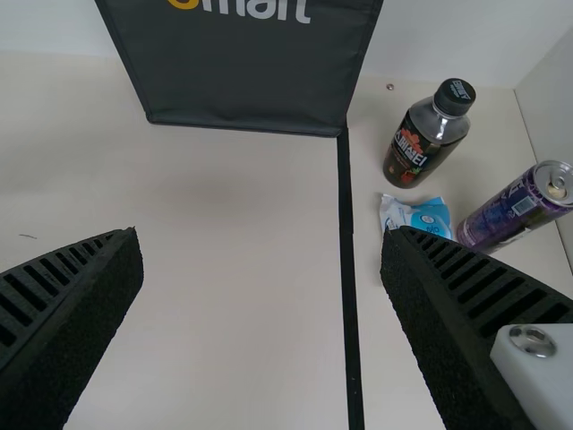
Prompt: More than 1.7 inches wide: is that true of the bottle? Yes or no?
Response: yes

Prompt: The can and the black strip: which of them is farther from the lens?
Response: the black strip

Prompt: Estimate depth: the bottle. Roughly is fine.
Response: about 16 inches

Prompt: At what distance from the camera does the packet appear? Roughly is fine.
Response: about 17 inches

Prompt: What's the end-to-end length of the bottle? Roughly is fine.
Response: about 6 inches

